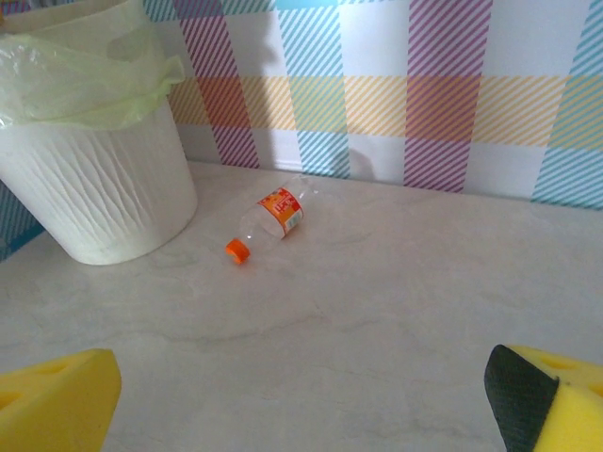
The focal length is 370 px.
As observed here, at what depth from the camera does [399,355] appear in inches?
14.25

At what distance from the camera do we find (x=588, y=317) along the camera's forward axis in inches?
14.22

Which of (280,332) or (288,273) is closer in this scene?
(280,332)

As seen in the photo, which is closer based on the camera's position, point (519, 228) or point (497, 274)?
point (497, 274)

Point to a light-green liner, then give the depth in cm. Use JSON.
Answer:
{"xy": [86, 76], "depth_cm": 37.8}

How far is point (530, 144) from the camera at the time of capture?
466mm

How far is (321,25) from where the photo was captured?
484 mm

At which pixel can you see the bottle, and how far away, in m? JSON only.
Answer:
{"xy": [278, 215], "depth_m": 0.492}

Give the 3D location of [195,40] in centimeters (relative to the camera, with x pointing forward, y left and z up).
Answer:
(57.7, 15.9, 29.4)

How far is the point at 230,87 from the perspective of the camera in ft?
1.989

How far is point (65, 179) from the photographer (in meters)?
0.434

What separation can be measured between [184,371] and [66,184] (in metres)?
0.261

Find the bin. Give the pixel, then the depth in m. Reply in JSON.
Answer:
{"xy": [95, 180], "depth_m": 0.447}

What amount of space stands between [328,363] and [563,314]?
0.241 metres

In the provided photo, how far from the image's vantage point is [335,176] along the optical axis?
0.627 metres

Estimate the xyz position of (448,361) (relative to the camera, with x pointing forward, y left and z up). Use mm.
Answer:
(350, -143, -127)

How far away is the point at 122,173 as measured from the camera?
46.0 cm

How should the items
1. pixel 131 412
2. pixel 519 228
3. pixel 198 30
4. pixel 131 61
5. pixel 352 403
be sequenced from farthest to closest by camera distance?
pixel 198 30 > pixel 519 228 > pixel 131 61 > pixel 131 412 > pixel 352 403

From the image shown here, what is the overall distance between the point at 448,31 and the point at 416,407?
16.01 inches

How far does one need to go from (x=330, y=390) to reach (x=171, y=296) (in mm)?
236
